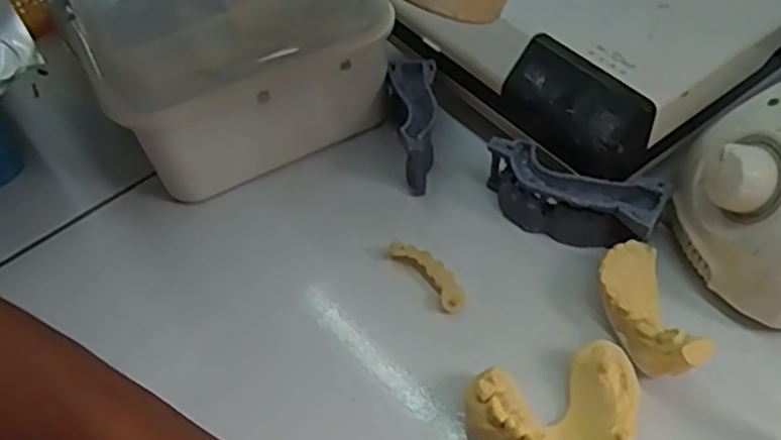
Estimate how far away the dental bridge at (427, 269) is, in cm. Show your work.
Opposite edges: (394, 241), (462, 308)
Real size ≈ 4.7 cm
Size in the image = sqrt((462 - 394)^2 + (308 - 241)^2) = 95 px
Focal length ≈ 690 px
Depth = focal length * real size / size in the image = 690 * 4.7 / 95 = 34.1 cm
